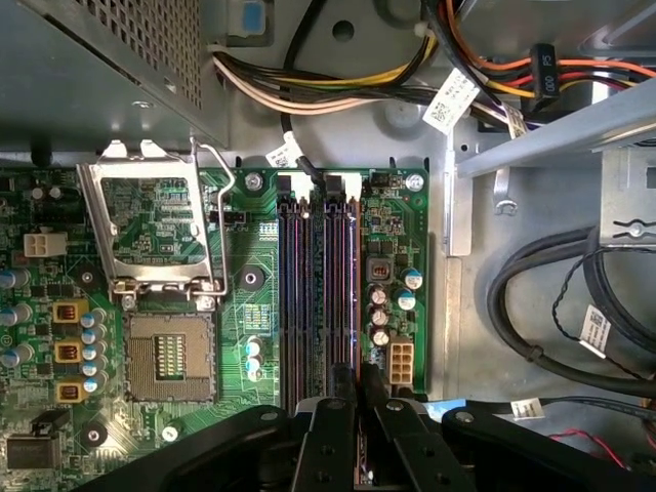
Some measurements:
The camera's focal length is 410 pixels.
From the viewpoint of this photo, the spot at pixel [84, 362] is 183 mm away.
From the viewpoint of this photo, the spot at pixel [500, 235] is 198 mm away.
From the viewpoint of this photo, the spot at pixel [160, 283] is 177 mm away.
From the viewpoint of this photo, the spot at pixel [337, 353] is 174 mm away.
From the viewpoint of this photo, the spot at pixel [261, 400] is 189 mm away.
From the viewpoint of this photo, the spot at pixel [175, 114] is 127 mm away.
